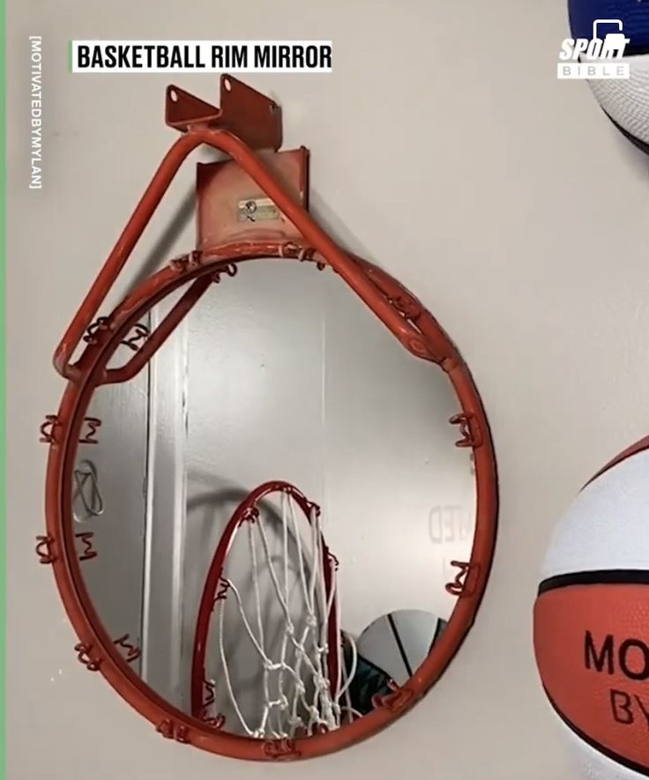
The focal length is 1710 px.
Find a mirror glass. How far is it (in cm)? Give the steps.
Pixel: (287, 556)
Edges: (265, 732), (283, 260)
Apparent size = √((283 − 265)² + (732 − 260)²) = 472 px
Actual size ≈ 44.8 cm
Distance from the camera = focal length × actual size ÷ apparent size = 1710 × 44.8 ÷ 472 = 162.3 cm
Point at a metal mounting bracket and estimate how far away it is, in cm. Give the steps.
Pixel: (230, 114)
Edges: (166, 102), (280, 122)
Apparent size = √((280 − 166)² + (122 − 102)²) = 116 px
Actual size ≈ 11.1 cm
Distance from the camera = focal length × actual size ÷ apparent size = 1710 × 11.1 ÷ 116 = 163.6 cm
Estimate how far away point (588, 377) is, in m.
1.551
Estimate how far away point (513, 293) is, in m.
1.579
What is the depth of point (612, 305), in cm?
155.0
